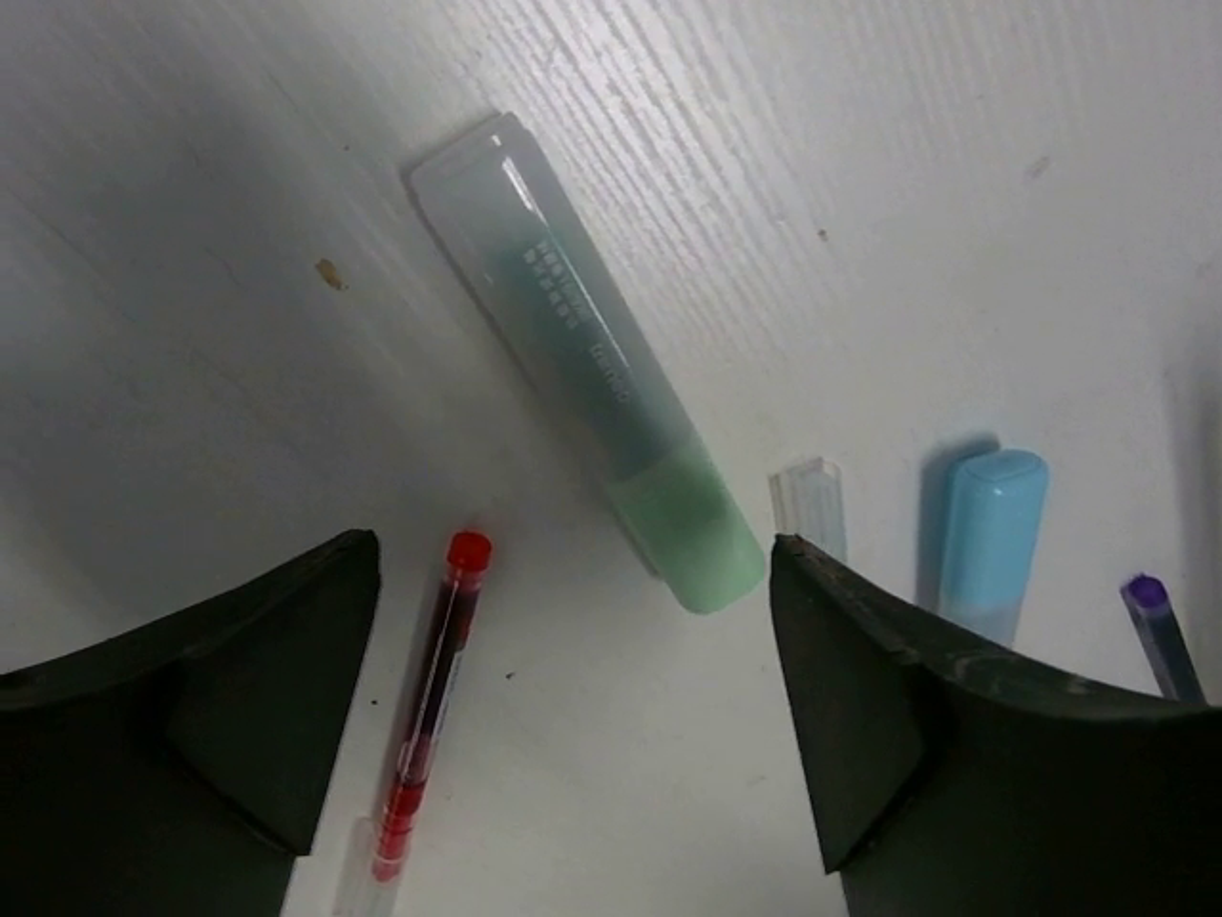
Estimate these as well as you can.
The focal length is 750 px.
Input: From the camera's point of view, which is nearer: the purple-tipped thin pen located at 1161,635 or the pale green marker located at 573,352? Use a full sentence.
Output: The nearer to the camera, of the purple-tipped thin pen located at 1161,635 and the pale green marker located at 573,352, is the pale green marker.
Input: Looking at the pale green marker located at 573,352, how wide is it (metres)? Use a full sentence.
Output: Measured across, the pale green marker located at 573,352 comes to 0.024 metres.
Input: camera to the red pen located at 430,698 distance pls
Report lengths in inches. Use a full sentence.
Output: The red pen located at 430,698 is at a depth of 7.3 inches.
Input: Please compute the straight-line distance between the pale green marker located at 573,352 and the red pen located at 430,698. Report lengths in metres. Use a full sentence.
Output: The straight-line distance between the pale green marker located at 573,352 and the red pen located at 430,698 is 0.097 metres.
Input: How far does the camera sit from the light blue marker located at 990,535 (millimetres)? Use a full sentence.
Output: The light blue marker located at 990,535 is at a depth of 192 millimetres.
